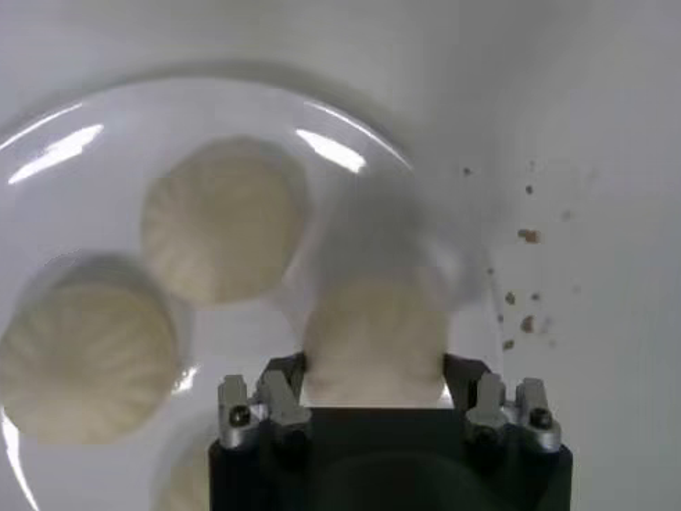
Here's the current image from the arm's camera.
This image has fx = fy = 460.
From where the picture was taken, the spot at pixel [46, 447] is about 26.5 cm away.
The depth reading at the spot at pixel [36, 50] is 27.5 cm.
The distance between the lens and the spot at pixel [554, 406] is 32.4 cm.
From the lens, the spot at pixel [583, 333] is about 33.0 cm away.
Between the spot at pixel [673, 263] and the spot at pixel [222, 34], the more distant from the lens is the spot at pixel [673, 263].
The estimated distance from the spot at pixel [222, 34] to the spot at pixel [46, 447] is 27.1 cm.
